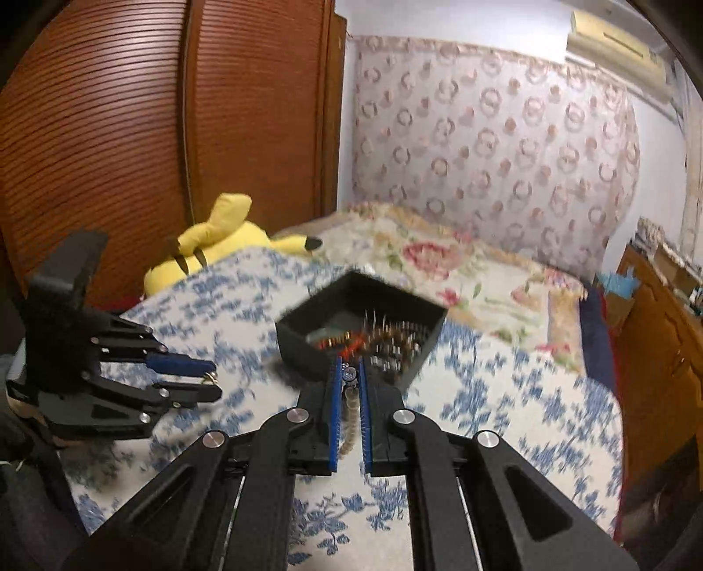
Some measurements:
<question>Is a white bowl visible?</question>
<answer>no</answer>
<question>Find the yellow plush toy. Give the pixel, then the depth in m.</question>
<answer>(211, 246), 0.67 m</answer>
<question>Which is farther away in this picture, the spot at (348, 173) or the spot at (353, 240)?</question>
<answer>the spot at (348, 173)</answer>
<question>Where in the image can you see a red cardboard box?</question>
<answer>I can't find the red cardboard box in this picture.</answer>
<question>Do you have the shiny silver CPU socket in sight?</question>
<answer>no</answer>
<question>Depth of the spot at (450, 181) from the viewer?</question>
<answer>1.82 m</answer>
